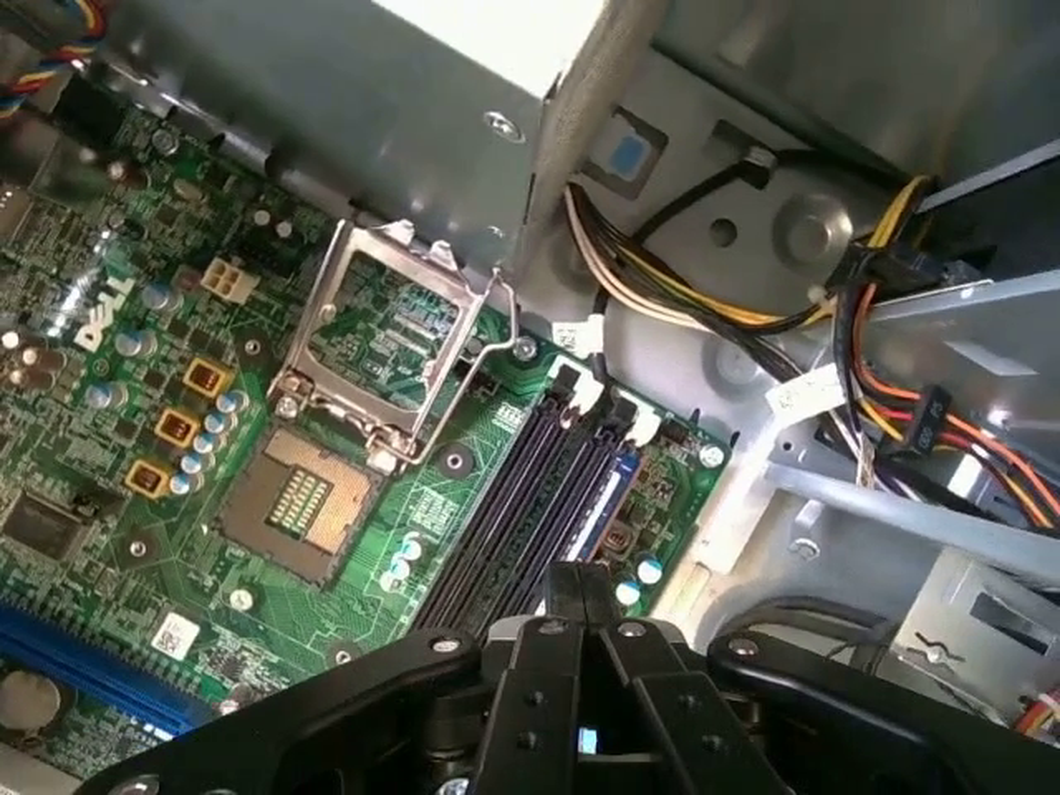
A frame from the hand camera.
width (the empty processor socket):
4.1 cm
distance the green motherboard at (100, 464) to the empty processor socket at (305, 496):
6.7 cm
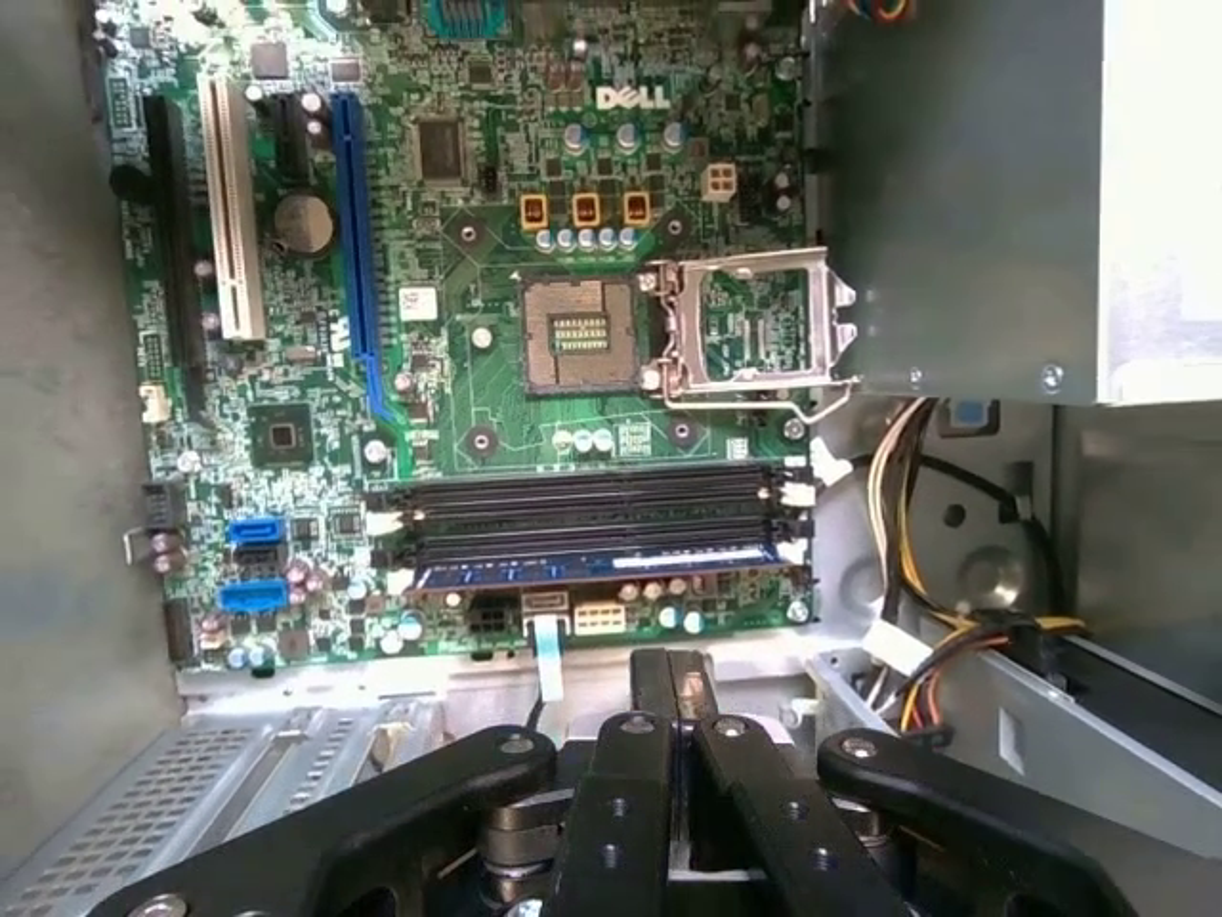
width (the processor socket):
3.9 cm
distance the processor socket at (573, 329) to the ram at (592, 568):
8.7 cm
